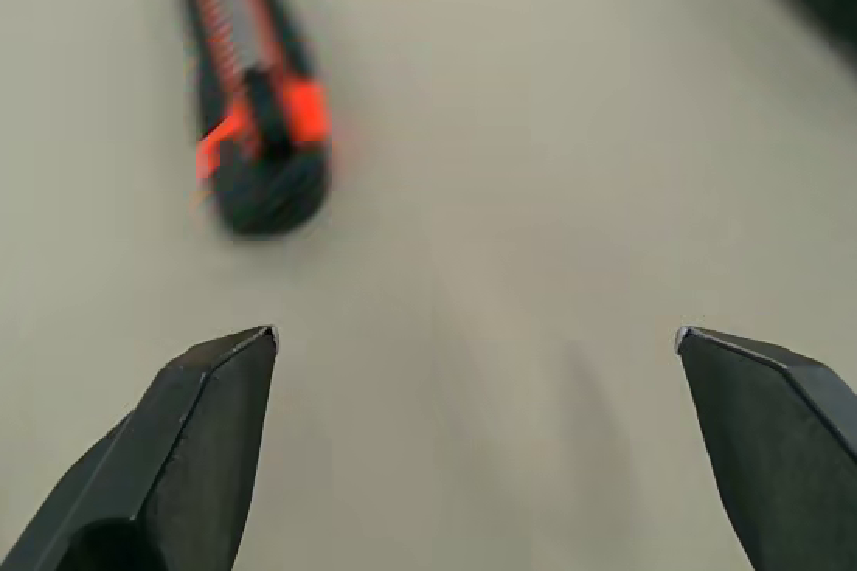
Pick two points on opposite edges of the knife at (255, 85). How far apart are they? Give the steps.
Physical size ≈ 3.4 cm
Endpoints: (196, 92), (314, 79)
Size in pixels = sqrt((314 - 196)^2 + (92 - 79)^2) = 119 px
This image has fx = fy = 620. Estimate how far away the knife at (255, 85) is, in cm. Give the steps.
Distance = focal length * physical size / size in pixels = 620 * 3.4 / 119 = 17.7 cm
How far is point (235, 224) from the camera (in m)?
0.167
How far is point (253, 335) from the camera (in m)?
0.094
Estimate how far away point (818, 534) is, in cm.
6.8
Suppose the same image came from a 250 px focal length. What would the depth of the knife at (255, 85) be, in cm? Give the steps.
Distance = focal length * physical size / size in pixels = 250 * 3.4 / 119 = 7.1 cm
